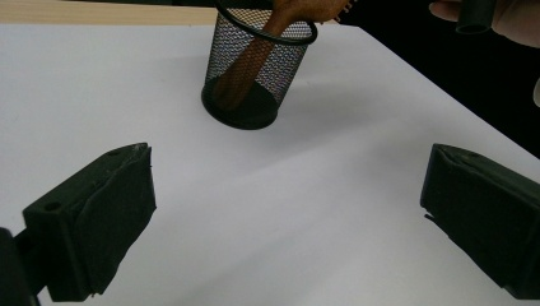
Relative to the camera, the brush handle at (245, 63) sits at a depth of 22.4 centimetres.
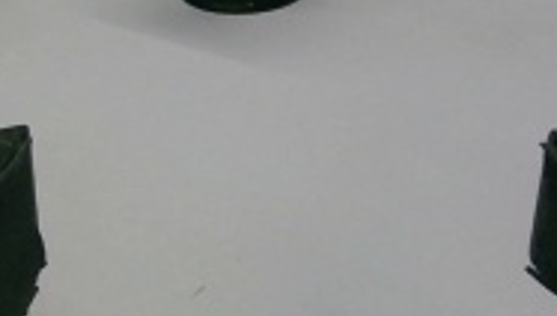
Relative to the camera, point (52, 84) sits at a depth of 31.9 centimetres.
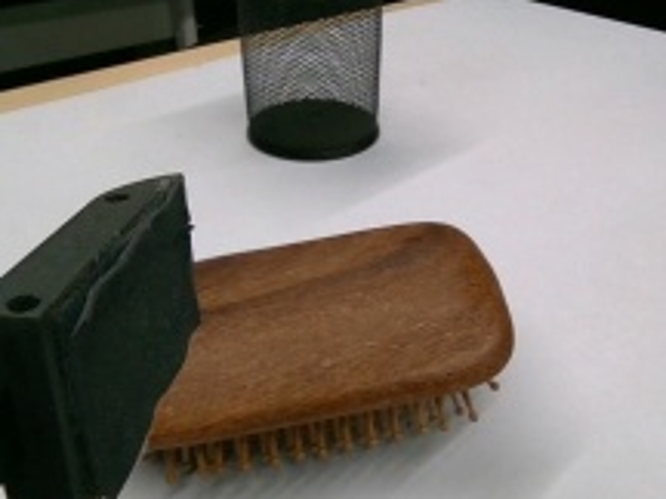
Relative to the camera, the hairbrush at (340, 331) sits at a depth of 20.3 centimetres.
